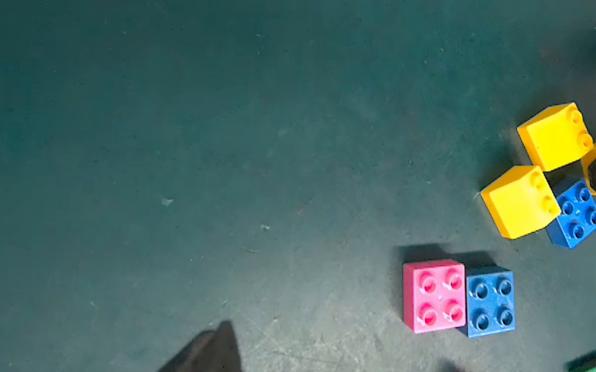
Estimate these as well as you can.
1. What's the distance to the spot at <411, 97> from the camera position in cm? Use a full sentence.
The spot at <411, 97> appears at a camera distance of 28.8 cm.
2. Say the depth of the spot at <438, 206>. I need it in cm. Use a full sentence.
The image puts the spot at <438, 206> at a depth of 29.2 cm.
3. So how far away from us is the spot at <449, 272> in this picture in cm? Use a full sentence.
Measured from the camera, the spot at <449, 272> is 27.6 cm away.
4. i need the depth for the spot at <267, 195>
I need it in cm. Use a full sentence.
The camera sees the spot at <267, 195> at a depth of 28.2 cm.
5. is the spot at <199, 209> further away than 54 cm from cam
No.
